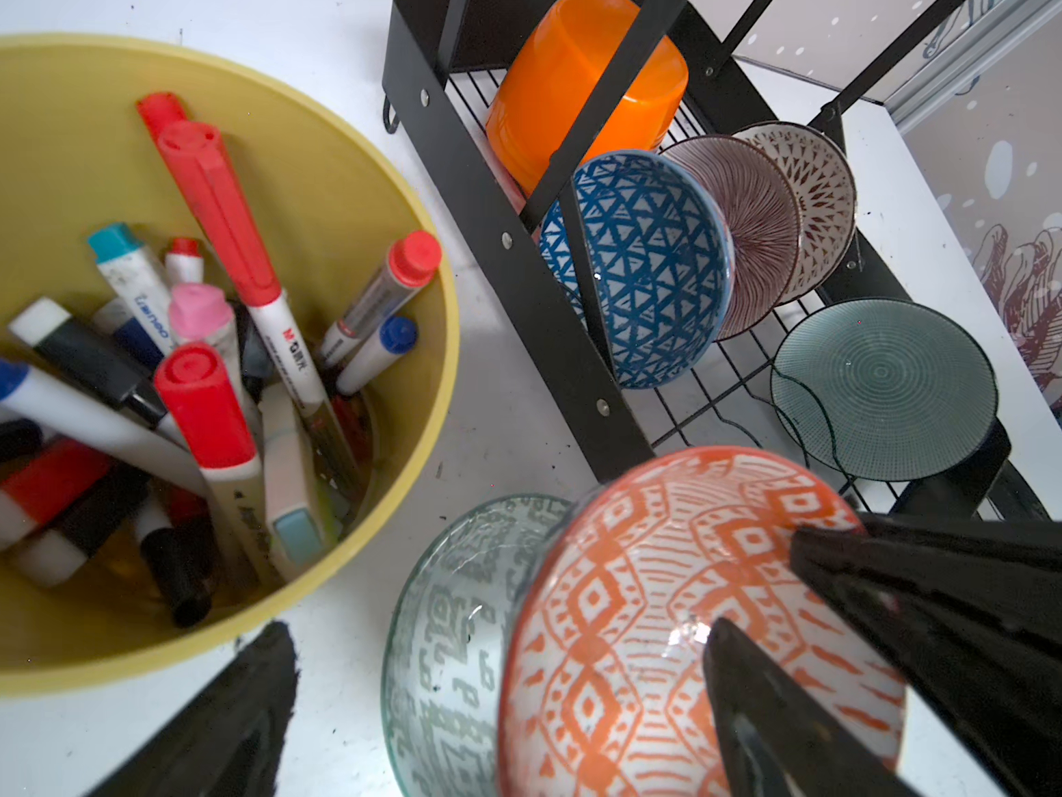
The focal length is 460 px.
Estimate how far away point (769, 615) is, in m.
0.146
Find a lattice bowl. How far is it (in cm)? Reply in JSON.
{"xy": [816, 189], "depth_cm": 28.6}
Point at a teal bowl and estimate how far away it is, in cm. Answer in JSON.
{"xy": [880, 388], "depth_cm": 30.2}
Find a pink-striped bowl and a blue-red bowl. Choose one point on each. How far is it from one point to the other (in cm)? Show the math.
Pink-striped bowl: pixel (747, 217), depth ≈ 26.8 cm
Blue-red bowl: pixel (639, 267), depth ≈ 28.7 cm
Offset across the image ≈ 6.2 cm
Depth offset = 28.7 − 26.8 = 1.9 cm
Straight-line distance = √(offset across the image² + depth offset²) = √(6.2² + 1.9²) = 6.5 cm
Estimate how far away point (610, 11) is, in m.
0.269
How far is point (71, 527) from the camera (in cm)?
11.7
